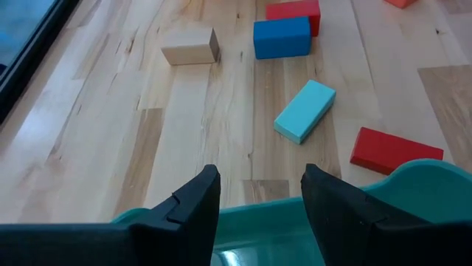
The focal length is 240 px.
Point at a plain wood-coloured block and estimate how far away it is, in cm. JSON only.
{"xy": [190, 47], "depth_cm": 27.2}
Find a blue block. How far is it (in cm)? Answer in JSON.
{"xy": [282, 35], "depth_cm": 25.1}
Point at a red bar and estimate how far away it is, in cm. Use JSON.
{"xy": [300, 11], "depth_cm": 26.4}
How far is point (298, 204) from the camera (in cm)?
15.0
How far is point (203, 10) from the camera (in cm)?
34.7
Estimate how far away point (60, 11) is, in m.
0.393
